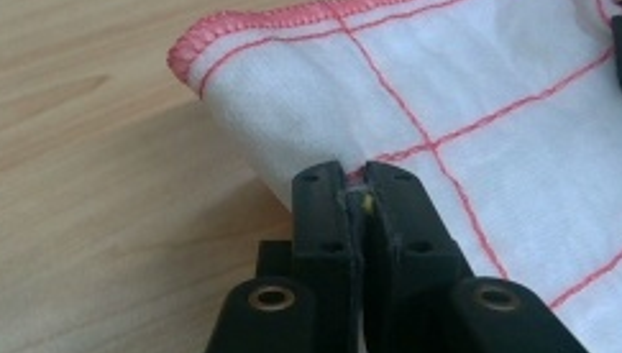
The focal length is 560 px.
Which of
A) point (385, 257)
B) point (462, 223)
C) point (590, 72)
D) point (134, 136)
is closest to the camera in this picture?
point (385, 257)

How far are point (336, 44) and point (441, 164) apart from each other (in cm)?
3.5

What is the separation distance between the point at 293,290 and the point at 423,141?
59 millimetres

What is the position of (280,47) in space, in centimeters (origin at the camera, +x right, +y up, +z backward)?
(-0.6, 2.5, -10.7)

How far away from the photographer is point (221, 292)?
144mm

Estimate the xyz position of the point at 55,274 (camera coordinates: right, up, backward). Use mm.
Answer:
(-65, -25, -139)

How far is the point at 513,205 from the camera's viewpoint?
126 mm

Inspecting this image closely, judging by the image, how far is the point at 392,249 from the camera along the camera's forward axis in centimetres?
7.8

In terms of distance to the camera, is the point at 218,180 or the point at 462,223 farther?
the point at 218,180

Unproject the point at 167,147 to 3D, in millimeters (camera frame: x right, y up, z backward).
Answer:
(-43, 9, -165)

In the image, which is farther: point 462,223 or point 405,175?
point 462,223

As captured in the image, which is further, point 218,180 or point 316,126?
point 218,180

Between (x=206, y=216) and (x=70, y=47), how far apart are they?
7.7cm

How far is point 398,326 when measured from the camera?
0.077 meters

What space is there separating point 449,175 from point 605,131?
0.048m

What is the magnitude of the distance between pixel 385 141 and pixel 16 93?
119 mm

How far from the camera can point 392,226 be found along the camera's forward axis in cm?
8.3

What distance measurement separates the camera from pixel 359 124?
0.111 meters

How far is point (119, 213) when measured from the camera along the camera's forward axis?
0.151 m

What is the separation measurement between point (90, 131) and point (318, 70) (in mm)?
86

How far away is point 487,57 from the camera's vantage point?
14.1cm

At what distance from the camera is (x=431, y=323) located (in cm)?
7.7

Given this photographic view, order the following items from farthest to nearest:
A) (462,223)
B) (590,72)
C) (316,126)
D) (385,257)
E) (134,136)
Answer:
(134,136)
(590,72)
(462,223)
(316,126)
(385,257)
